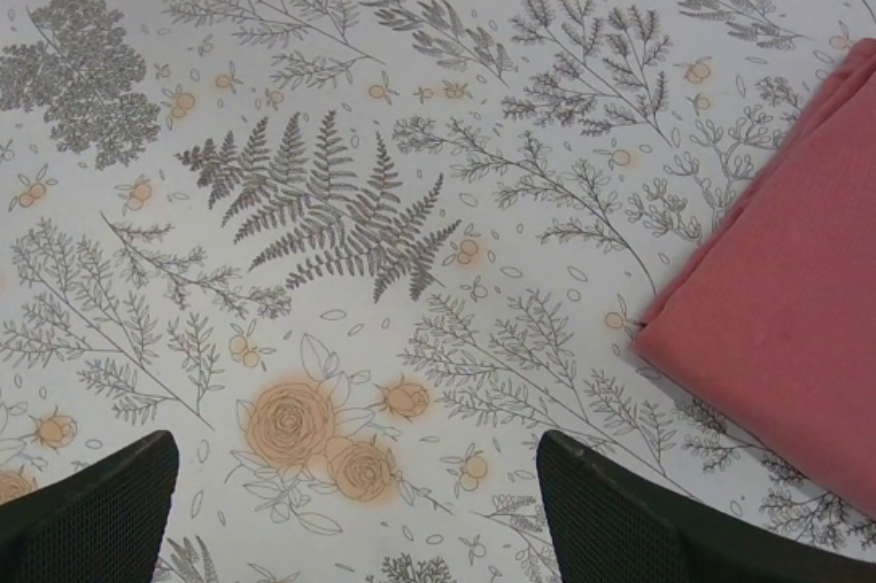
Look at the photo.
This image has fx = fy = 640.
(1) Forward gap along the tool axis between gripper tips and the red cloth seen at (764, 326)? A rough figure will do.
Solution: About 0.10 meters, forward only.
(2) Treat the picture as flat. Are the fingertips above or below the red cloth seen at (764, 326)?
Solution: In the picture, the fingertips are below the red cloth seen at (764, 326).
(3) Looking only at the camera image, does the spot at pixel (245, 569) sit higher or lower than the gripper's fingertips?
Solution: In the camera image, the spot at pixel (245, 569) appears lower than the gripper's fingertips.
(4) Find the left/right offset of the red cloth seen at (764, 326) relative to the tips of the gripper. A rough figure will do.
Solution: I'd say 0.17 meters to the right.
